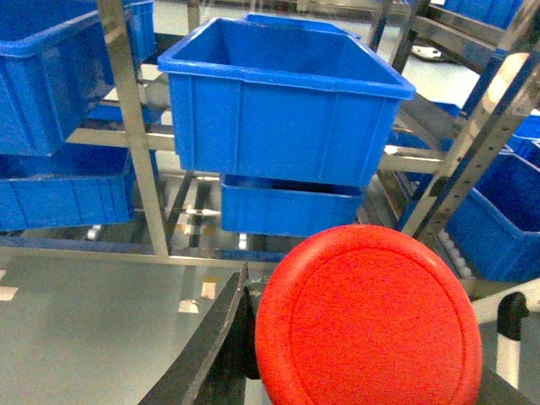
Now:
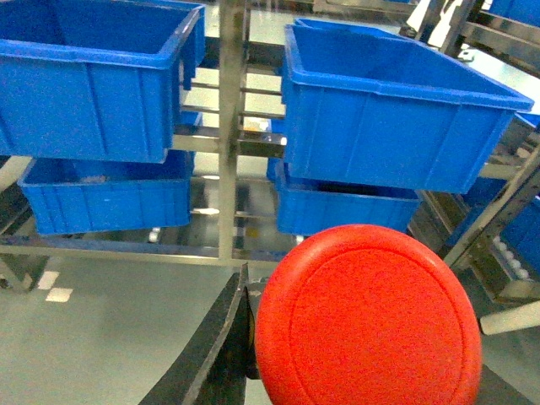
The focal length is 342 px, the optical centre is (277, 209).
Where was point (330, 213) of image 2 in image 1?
[271, 210]
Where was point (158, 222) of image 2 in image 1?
[97, 219]
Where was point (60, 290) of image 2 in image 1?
[4, 289]
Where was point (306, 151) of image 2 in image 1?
[189, 142]
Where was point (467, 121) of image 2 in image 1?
[350, 109]
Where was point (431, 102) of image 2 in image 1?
[307, 90]
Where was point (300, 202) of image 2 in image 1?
[240, 199]
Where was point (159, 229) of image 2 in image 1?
[99, 227]
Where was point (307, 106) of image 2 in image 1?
[180, 95]
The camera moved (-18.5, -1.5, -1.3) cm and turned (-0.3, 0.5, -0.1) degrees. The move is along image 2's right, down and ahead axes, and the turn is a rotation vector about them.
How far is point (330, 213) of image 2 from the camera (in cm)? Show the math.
Match in image 1: (271, 210)
Lens distortion: small
Without the rotation = (271, 210) rotated by (0.3, -0.5, 0.1) degrees = (268, 208)
Parallax in x = 268 − 330 = -62 px
Pixels from centre = 268 − 277 = -9 px
Depth = (focal length × move right − pixels from centre × move ahead) ÷ parallax = (342 × (-18.5) − (-9) × (-1.3)) ÷ (-62) = (-6327 − 11.7) ÷ (-62) = -6338.7 ÷ (-62) = 102.2 cm
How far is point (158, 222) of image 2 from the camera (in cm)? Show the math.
Match in image 1: (97, 219)
Lens distortion: small
Without the rotation = (97, 219) rotated by (0.3, -0.5, 0.1) degrees = (93, 217)
Parallax in x = 93 − 158 = -65 px
Pixels from centre = 93 − 277 = -184 px
Depth = (focal length × move right − pixels from centre × move ahead) ÷ parallax = (342 × (-18.5) − (-184) × (-1.3)) ÷ (-65) = (-6327 − 239.2) ÷ (-65) = -6566.2 ÷ (-65) = 101.0 cm
